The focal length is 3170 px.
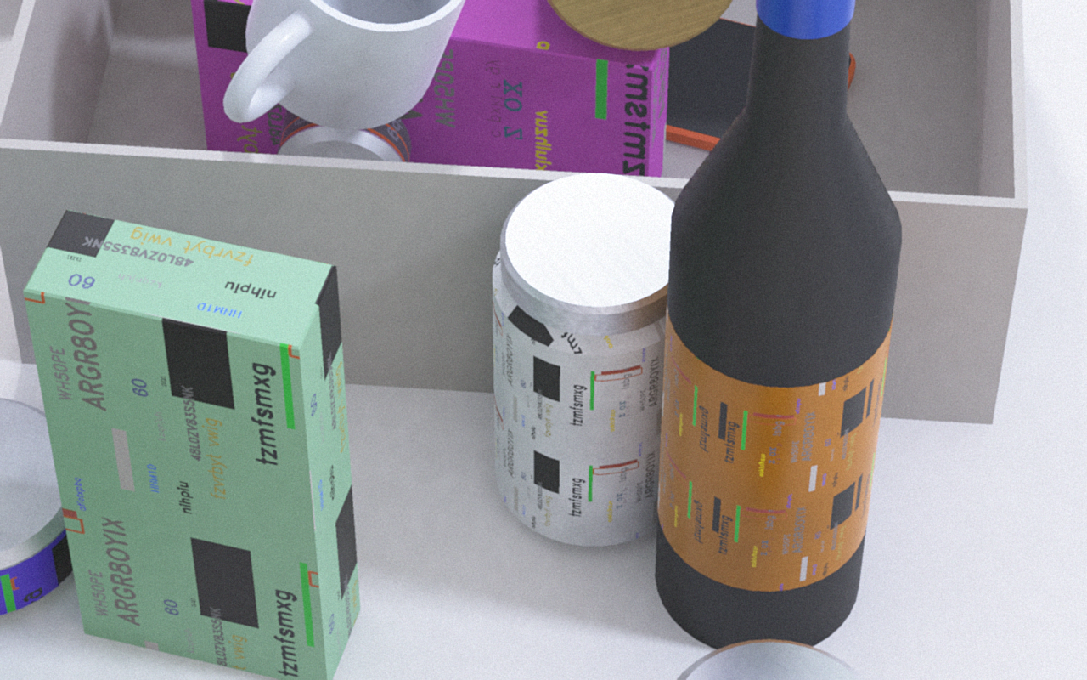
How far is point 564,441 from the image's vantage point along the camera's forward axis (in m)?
1.138

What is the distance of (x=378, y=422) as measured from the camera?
4.030 feet

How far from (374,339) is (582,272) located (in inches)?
5.75

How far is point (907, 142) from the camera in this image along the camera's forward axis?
1.327 metres

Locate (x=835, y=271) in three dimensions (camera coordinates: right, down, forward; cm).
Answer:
(9.3, -2.2, 101.2)

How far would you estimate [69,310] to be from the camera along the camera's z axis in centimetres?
102.3

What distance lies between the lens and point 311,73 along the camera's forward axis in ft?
3.879

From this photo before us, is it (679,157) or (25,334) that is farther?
(679,157)

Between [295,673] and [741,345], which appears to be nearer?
[741,345]

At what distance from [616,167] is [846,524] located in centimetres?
22.0

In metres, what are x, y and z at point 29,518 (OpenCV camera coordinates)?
(-0.187, 0.065, 1.152)

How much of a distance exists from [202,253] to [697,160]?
34.0 cm

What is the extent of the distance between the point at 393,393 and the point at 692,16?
0.187 meters

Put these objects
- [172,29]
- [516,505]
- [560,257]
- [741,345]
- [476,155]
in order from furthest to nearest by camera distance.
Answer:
[172,29]
[476,155]
[516,505]
[560,257]
[741,345]

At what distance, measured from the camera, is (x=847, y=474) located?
109.0 cm

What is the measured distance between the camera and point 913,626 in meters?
1.164

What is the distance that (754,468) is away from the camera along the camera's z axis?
1.075 meters

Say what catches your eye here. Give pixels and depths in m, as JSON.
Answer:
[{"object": "jar", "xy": [582, 357], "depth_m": 1.102}, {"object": "box", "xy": [199, 444], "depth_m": 1.056}]
